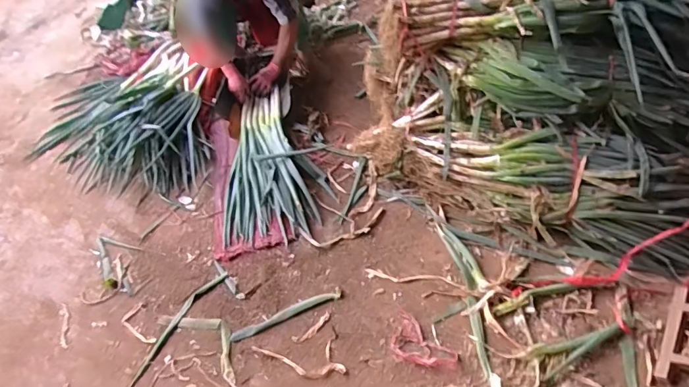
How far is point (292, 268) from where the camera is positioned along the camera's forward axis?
4.748 feet

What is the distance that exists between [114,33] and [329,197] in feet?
5.988

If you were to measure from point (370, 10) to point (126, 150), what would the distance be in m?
1.438

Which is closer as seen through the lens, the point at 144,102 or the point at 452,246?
the point at 452,246

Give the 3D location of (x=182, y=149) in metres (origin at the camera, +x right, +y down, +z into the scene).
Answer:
(-0.682, -0.184, 1.808)

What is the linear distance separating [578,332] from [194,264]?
1218 millimetres

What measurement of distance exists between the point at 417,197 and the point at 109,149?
50.93 inches

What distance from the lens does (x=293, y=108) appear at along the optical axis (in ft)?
6.319

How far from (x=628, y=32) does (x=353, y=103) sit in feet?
3.508

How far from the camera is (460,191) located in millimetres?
1445

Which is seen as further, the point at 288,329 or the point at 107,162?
the point at 107,162

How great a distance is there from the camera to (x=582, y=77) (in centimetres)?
120.9

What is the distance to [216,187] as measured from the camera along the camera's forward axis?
1.711 meters

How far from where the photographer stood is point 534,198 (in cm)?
129.9

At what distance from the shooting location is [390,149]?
149.7 centimetres

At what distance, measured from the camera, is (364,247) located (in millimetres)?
1465

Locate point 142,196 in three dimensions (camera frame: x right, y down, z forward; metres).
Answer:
(-0.812, 0.012, 1.733)

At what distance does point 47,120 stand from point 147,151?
0.815m

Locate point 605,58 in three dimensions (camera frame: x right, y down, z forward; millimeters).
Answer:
(734, -379, 1211)

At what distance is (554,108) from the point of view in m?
1.249

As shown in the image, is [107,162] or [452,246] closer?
[452,246]

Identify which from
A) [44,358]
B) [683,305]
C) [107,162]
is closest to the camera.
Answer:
[683,305]

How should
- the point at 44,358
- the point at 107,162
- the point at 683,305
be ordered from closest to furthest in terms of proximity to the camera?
1. the point at 683,305
2. the point at 44,358
3. the point at 107,162
